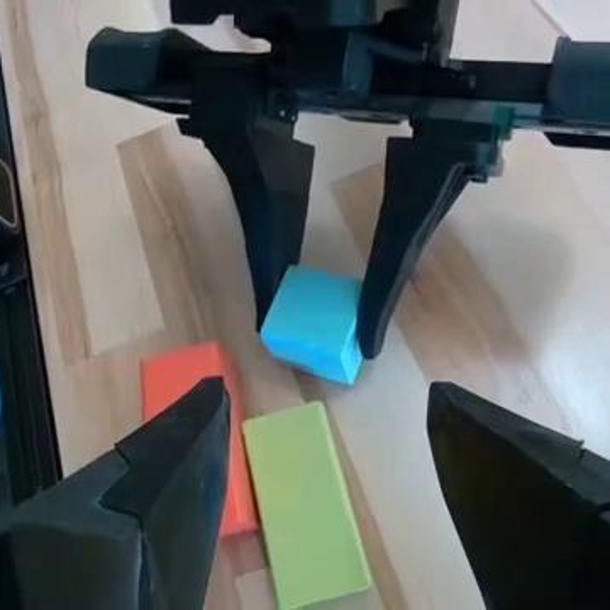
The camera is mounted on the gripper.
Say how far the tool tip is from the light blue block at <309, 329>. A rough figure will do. 3 in.
